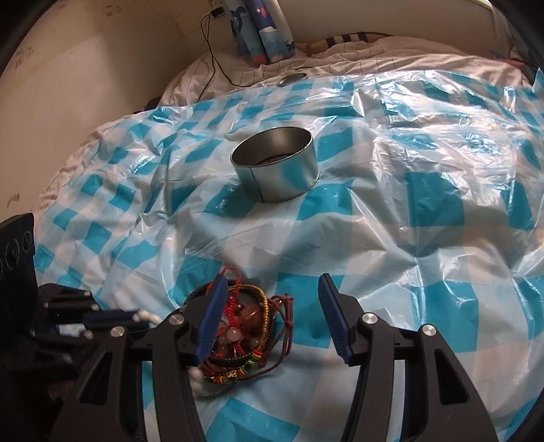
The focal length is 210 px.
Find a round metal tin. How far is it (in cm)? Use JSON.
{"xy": [275, 167], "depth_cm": 20.2}
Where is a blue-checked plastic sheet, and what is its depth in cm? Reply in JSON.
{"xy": [425, 238], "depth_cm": 14.0}
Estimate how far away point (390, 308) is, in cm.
11.6
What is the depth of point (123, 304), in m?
0.17
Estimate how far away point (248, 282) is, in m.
0.17
